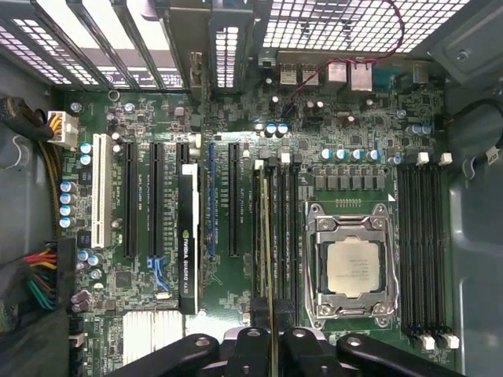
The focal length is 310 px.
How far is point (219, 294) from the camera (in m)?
0.249
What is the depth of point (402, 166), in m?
0.263
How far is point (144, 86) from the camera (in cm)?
24.2
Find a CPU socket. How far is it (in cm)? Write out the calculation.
Location: (350, 271)
Edges: (348, 215), (352, 317)
Size in pixels = sqrt((352 - 348)^2 + (317 - 215)^2) = 102 px
Real size ≈ 8.3 cm
Depth = focal length * real size / size in pixels = 310 * 8.3 / 102 = 25.2 cm
